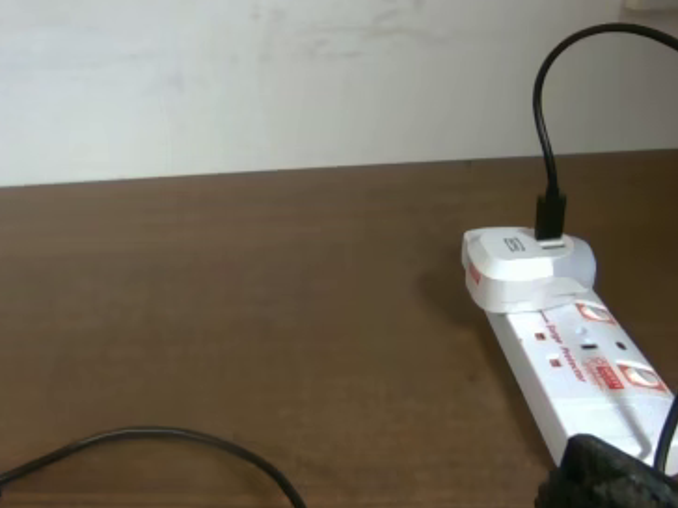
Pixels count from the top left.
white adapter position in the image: 524,255
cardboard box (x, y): no cardboard box in view
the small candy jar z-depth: no small candy jar in this image
